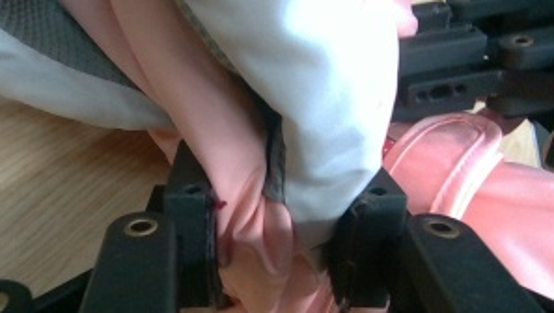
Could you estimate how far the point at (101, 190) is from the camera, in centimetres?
11.8 cm
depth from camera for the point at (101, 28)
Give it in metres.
0.080 m
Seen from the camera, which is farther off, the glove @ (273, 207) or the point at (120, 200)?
The point at (120, 200)
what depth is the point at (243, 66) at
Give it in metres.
0.063 m
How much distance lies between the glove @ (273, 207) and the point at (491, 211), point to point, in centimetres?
5.9 cm
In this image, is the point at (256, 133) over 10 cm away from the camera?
No
